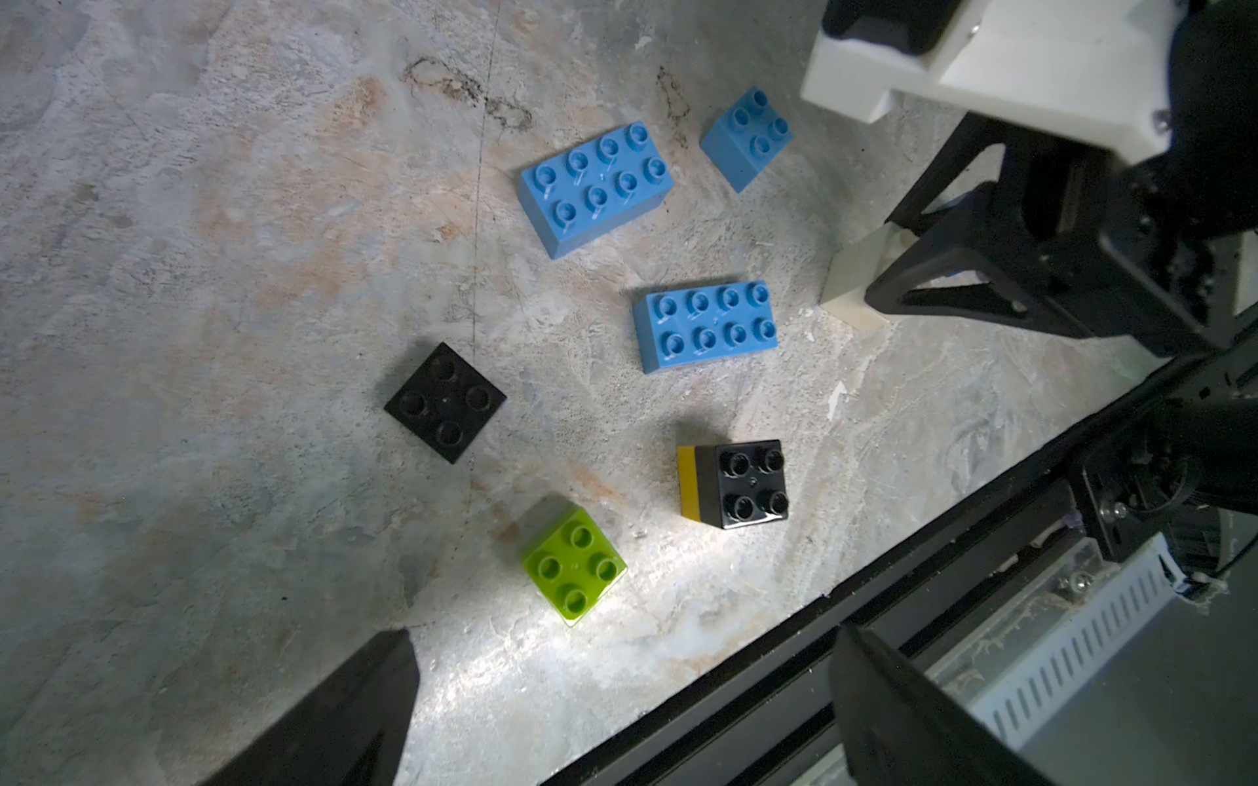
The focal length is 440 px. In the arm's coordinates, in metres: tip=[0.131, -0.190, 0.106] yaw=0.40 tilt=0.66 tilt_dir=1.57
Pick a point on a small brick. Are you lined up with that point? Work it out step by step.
Small brick: at (574, 567)
Going straight down, the gripper lands at: (562, 567)
Error right in the picture: about 0.005 m
Error up in the picture: about -0.001 m
Picture right, in the arm's axes = (cos(yaw), sin(yaw)) = (cos(0.40), sin(0.40)) = (0.921, 0.389)
Picture up, in the arm's axes = (-sin(yaw), cos(yaw)) = (-0.389, 0.921)
Move = error right * picture right + error up * picture up = 0.005 * (0.921, 0.389) + (-0.001) * (-0.389, 0.921) = (0.005, 0.001) m
New position = tip + move = (0.131, -0.190) + (0.005, 0.001) = (0.136, -0.189) m
Length of the move = sqrt(0.005^2 + 0.001^2) = 0.005 m
Lined up (within 0.02 m)? 0.005 < 0.02, so yes
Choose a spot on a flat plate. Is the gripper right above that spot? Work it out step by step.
Flat plate: at (446, 403)
Going straight down, the gripper lands at: (562, 567)
Error right in the picture: about -0.045 m
Error up in the picture: about 0.058 m
Picture right, in the arm's axes = (cos(yaw), sin(yaw)) = (cos(0.40), sin(0.40)) = (0.921, 0.389)
Picture up, in the arm's axes = (-sin(yaw), cos(yaw)) = (-0.389, 0.921)
Move = error right * picture right + error up * picture up = -0.045 * (0.921, 0.389) + 0.058 * (-0.389, 0.921) = (-0.064, 0.036) m
New position = tip + move = (0.131, -0.190) + (-0.064, 0.036) = (0.067, -0.154) m
Length of the move = sqrt((-0.064)^2 + 0.036^2) = 0.073 m
Lined up (within 0.02 m)? 0.073 >= 0.02, so no
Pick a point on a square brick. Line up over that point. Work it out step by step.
Square brick: at (745, 139)
Going straight down, the gripper lands at: (562, 567)
Error right in the picture: about 0.089 m
Error up in the picture: about 0.187 m
Picture right, in the arm's axes = (cos(yaw), sin(yaw)) = (cos(0.40), sin(0.40)) = (0.921, 0.389)
Picture up, in the arm's axes = (-sin(yaw), cos(yaw)) = (-0.389, 0.921)
Move = error right * picture right + error up * picture up = 0.089 * (0.921, 0.389) + 0.187 * (-0.389, 0.921) = (0.009, 0.207) m
New position = tip + move = (0.131, -0.190) + (0.009, 0.207) = (0.140, 0.017) m
Length of the move = sqrt(0.009^2 + 0.207^2) = 0.207 m
Lined up already (within 0.02 m)? 0.207 >= 0.02, so no
